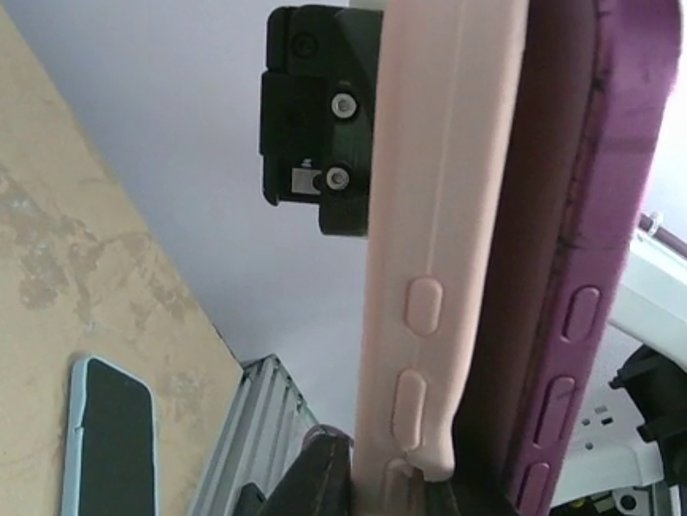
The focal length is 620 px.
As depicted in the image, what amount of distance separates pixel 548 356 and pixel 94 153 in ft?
2.03

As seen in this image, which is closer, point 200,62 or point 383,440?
point 383,440

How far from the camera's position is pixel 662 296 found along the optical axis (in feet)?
1.12

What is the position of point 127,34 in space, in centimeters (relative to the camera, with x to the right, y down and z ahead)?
(-22.4, -23.3, 65.1)

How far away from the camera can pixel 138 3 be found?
25.23 inches

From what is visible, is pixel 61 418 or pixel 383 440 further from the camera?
pixel 61 418

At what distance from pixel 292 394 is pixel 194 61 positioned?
0.42 m

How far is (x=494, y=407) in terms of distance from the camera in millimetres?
73

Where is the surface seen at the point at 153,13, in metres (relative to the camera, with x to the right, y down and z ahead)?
(-0.196, -0.252, 0.644)

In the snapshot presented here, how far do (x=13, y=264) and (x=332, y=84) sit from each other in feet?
1.14

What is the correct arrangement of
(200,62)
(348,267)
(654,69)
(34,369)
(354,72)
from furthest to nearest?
(348,267) > (200,62) > (34,369) > (354,72) > (654,69)

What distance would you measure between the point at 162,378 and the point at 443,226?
1.720ft

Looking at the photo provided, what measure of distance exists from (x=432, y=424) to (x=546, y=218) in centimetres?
2.6

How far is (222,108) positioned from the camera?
26.64 inches

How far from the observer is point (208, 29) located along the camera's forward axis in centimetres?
64.9

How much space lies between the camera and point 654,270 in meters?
0.33

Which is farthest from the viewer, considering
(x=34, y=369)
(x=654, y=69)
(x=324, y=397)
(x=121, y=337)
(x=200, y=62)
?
(x=324, y=397)

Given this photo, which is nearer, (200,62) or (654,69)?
(654,69)

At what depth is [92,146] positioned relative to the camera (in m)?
0.62

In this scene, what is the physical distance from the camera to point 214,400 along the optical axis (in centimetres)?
61.6

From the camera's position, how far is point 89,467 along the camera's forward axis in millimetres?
401

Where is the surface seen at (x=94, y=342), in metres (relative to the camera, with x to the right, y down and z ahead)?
(-0.189, 0.064, 0.482)

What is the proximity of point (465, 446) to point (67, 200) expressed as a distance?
0.53 meters
